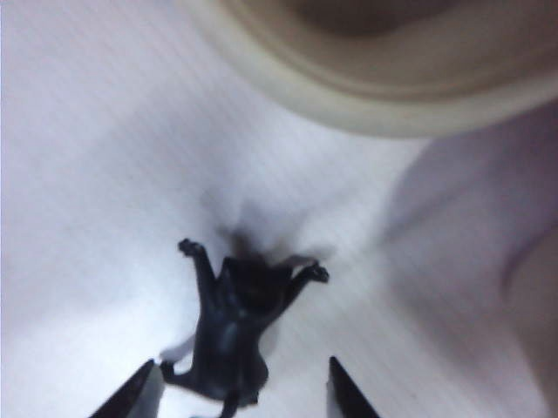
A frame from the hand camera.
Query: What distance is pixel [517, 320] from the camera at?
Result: 13.4 cm
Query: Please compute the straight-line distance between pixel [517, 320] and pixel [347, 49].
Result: 10.5 cm
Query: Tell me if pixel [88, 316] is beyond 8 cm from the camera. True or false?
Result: true
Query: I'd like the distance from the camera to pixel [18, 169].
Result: 11.0 cm
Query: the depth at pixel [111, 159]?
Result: 11.1 cm
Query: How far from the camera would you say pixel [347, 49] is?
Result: 10.2 cm
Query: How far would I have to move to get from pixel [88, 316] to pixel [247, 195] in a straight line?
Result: 6.5 cm
